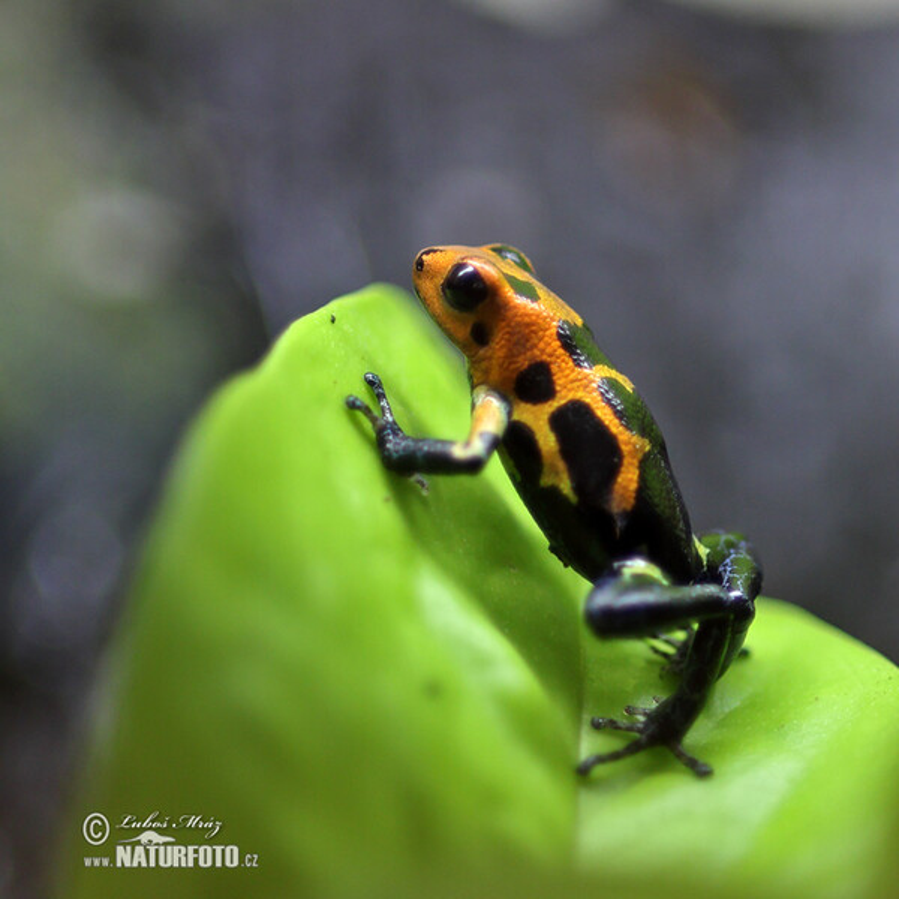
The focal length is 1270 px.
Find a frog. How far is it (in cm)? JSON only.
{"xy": [583, 478], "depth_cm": 5.5}
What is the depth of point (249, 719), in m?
0.039
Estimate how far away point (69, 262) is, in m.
0.062
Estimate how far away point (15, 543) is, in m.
0.058
